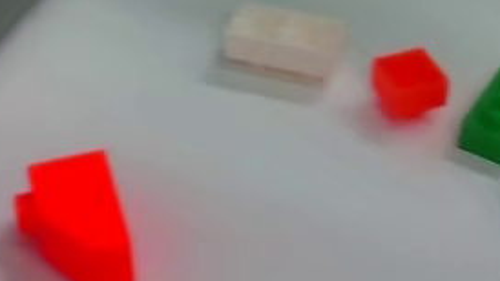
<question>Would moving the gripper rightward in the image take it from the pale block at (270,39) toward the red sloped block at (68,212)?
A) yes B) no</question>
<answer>B</answer>
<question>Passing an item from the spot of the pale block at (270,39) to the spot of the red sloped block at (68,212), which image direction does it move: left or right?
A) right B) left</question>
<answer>B</answer>
